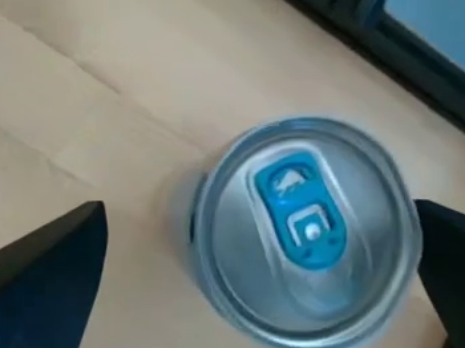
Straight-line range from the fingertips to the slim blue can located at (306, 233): 1.6 cm.
